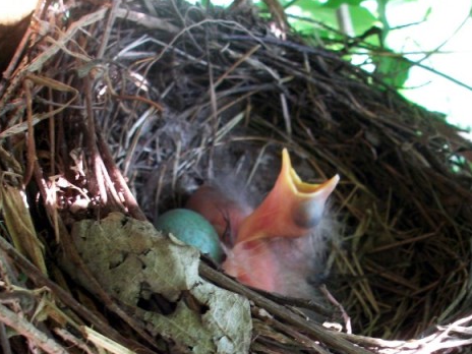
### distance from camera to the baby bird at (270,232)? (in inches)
19.2 inches

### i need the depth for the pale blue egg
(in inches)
17.8 inches

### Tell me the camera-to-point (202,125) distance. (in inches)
19.4 inches

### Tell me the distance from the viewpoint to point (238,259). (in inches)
19.0 inches

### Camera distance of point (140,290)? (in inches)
13.8 inches

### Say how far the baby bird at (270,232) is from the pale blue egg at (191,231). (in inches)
1.9 inches

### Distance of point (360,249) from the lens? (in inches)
19.8 inches

